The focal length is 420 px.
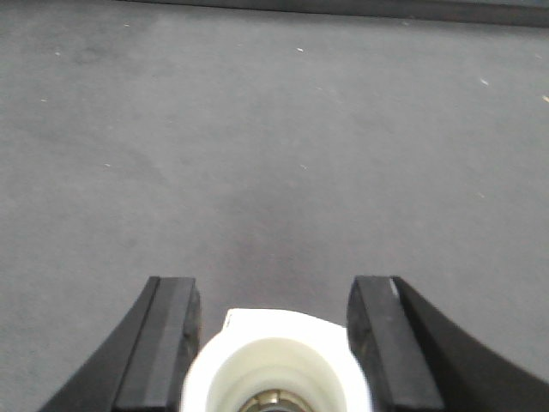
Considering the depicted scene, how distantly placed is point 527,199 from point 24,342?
608mm

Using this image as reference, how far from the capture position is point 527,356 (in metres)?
0.426

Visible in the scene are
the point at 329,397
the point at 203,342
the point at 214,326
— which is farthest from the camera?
the point at 214,326

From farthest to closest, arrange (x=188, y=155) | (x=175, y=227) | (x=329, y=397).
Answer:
(x=188, y=155), (x=175, y=227), (x=329, y=397)

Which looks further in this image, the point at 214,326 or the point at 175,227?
the point at 175,227

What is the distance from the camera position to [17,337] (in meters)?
0.424

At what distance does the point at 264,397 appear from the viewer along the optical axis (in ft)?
0.402

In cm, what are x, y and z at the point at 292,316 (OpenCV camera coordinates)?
(0.5, 3.4, 11.7)

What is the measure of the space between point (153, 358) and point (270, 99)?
0.624 meters

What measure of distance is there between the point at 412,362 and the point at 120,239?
0.469m

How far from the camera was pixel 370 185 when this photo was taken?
1.861 feet

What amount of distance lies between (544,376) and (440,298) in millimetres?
115

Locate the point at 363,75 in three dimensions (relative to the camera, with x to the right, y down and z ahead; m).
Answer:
(0.152, -0.200, 0.726)

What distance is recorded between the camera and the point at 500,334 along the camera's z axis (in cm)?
44.0

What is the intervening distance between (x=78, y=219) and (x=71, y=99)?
0.767ft

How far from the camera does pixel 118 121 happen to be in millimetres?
630

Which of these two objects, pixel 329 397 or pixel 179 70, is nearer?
pixel 329 397

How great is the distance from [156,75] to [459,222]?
1.683ft

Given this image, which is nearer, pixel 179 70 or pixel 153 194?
pixel 153 194

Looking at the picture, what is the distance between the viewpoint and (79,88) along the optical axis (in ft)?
2.200

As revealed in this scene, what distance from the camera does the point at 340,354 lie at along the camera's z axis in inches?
4.16

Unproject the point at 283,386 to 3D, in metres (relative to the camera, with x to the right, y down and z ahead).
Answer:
(0.003, 0.056, 0.123)

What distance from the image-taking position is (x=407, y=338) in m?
0.087
